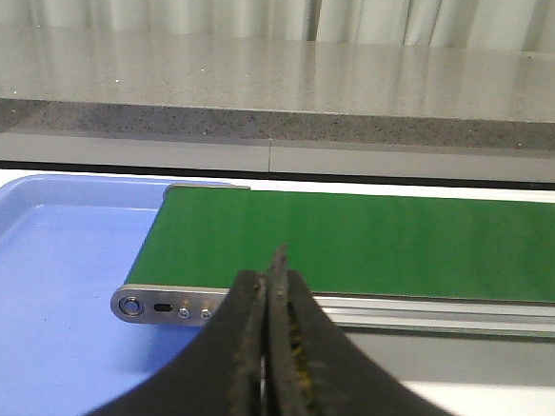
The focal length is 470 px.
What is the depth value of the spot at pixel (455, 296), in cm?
around 31 cm
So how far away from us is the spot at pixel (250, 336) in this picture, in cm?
around 9 cm
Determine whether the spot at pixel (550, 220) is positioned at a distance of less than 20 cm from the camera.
nope
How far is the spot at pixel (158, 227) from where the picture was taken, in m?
around 0.37 m
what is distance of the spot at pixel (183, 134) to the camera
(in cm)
around 59 cm
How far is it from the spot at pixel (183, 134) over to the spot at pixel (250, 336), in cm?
around 53 cm
